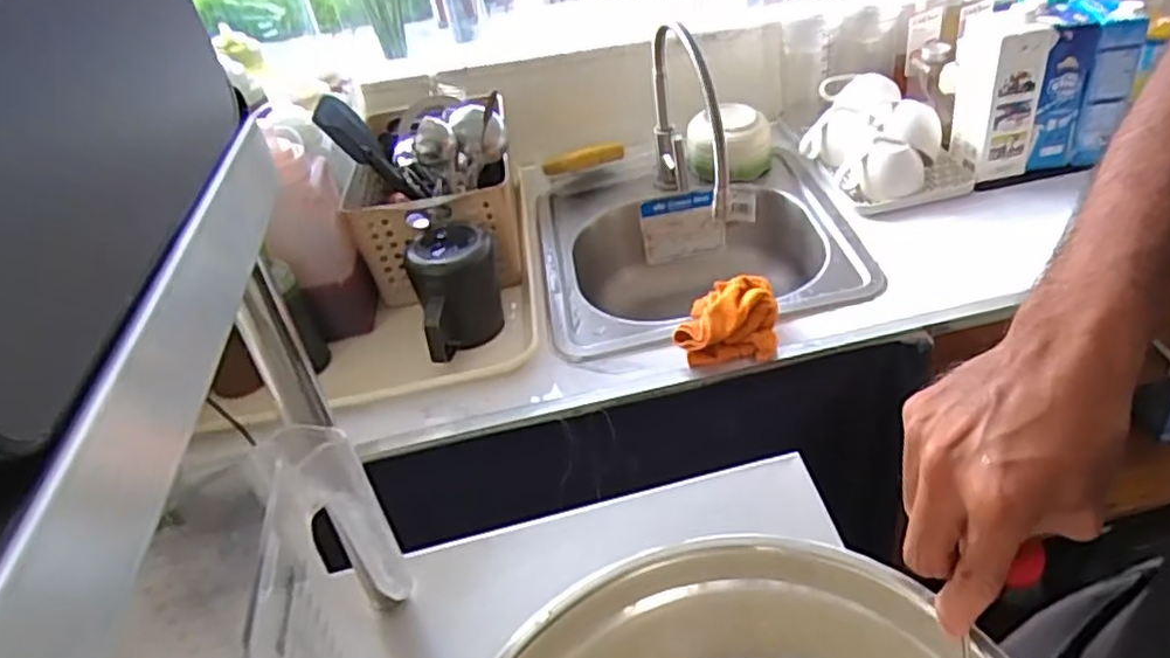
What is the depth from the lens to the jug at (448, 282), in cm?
80.9
